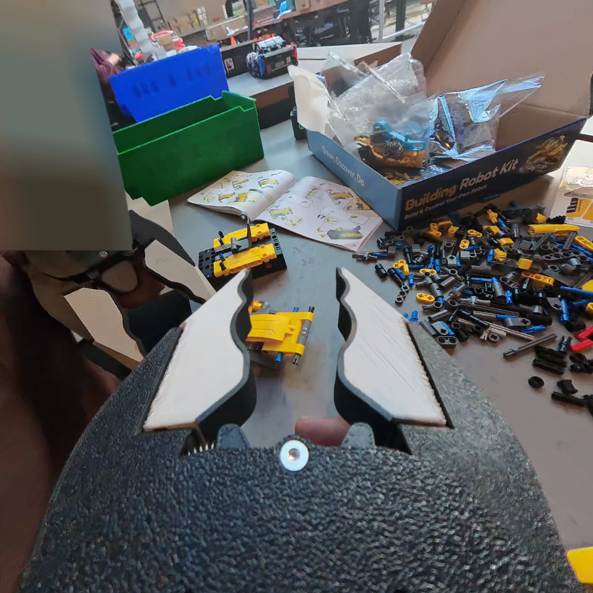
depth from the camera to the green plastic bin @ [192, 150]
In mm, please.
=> I'd say 472mm.
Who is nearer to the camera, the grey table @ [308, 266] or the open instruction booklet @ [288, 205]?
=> The grey table is nearer.
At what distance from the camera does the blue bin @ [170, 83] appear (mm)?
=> Roughly 639mm.
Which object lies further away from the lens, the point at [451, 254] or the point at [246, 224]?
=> The more distant is the point at [246, 224].
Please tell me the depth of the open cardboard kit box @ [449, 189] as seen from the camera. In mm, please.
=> 281mm.
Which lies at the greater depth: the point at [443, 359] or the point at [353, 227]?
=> The point at [353, 227] sits farther back.
